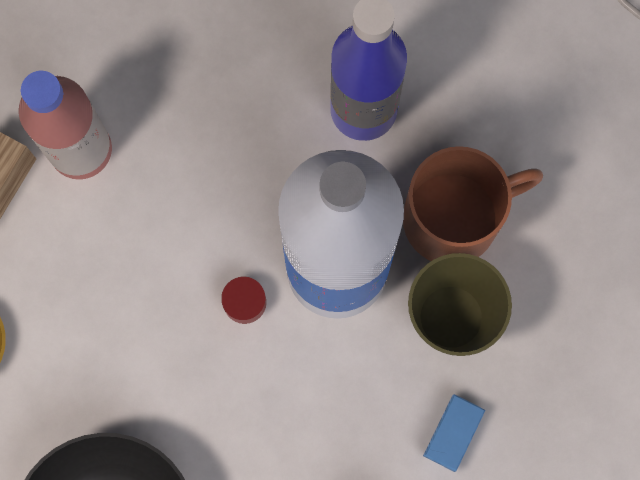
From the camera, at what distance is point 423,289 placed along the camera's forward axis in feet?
3.698

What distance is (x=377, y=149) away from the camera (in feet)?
3.908

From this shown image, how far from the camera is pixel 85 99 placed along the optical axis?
3.516 ft

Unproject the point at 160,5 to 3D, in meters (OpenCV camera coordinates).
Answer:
(-0.144, -0.212, 1.217)

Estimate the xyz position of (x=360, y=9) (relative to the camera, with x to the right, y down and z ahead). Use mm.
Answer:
(29, -167, 973)

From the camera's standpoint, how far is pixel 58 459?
1.098 meters

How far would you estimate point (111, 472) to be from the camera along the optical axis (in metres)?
1.127

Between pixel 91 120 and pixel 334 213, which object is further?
pixel 91 120

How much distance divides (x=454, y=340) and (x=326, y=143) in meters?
0.207

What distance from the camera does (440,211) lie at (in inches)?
46.29

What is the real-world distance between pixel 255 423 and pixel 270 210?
0.610 feet

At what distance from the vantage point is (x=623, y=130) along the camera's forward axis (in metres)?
1.194

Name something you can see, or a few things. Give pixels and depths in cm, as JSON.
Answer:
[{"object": "bottle", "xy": [367, 72], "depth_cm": 103.4}, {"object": "cylinder", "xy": [243, 300], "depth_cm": 114.2}]

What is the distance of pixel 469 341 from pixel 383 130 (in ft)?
0.651

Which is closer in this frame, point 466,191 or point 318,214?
point 318,214

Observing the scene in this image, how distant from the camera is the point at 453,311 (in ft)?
3.801

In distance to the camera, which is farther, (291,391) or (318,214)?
(291,391)

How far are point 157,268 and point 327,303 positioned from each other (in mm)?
174
